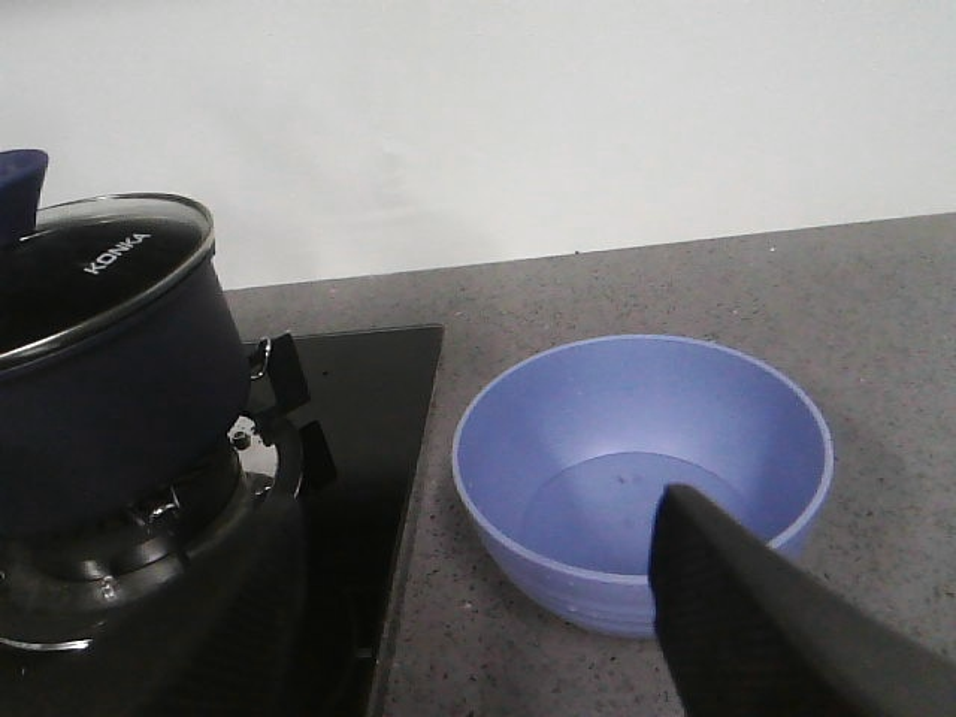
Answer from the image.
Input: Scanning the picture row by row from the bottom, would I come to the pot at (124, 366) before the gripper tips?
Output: no
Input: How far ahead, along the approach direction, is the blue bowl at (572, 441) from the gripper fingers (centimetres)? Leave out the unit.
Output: 23.4
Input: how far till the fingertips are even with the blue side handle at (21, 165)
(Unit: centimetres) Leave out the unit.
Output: 22.9
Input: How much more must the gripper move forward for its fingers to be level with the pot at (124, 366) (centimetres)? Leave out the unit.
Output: 17.3
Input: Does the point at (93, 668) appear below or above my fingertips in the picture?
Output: below
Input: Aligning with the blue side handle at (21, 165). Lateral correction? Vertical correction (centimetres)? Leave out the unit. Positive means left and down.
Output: [+19.7, -3.1]
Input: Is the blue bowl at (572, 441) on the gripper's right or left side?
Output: right
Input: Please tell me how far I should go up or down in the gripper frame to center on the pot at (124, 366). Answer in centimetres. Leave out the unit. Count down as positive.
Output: +4.0
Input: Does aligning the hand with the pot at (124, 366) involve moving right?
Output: no
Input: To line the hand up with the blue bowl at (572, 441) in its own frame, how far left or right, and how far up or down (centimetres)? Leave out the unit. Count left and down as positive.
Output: [-4.9, +10.8]
